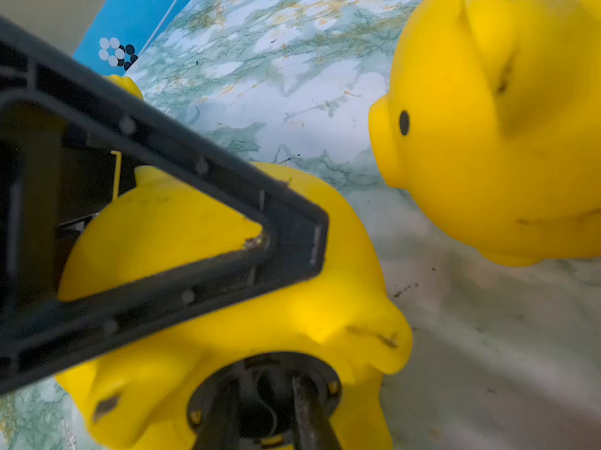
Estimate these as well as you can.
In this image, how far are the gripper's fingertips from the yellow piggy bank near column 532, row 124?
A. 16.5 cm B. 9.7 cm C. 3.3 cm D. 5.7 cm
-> B.
